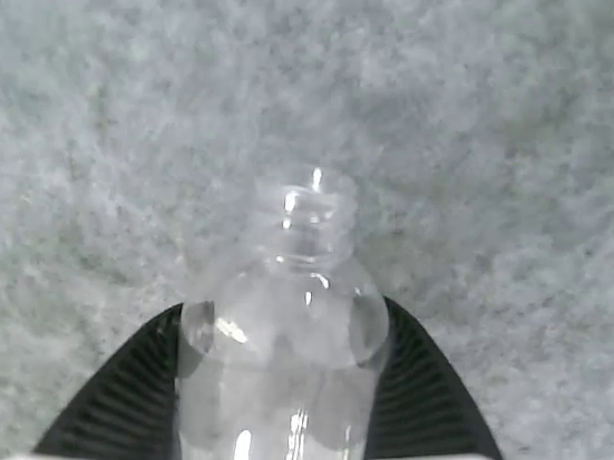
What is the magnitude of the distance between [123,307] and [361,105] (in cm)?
8.6

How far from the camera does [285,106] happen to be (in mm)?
114

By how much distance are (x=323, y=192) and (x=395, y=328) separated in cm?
3.6

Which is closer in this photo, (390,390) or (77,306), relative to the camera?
(390,390)

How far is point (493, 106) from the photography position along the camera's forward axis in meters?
0.112

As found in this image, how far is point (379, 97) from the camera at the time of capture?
112 millimetres

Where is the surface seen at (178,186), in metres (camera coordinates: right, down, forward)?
(-0.032, -0.011, 0.123)

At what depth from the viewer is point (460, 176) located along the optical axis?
119 millimetres

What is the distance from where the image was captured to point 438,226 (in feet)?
0.411

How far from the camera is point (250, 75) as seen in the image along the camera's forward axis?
0.111m

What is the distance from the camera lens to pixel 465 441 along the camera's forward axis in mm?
87

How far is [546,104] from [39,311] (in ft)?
0.465

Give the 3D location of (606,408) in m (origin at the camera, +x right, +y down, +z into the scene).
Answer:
(0.089, 0.053, 0.151)

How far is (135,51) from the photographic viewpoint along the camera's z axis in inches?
4.32

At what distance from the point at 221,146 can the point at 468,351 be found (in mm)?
88
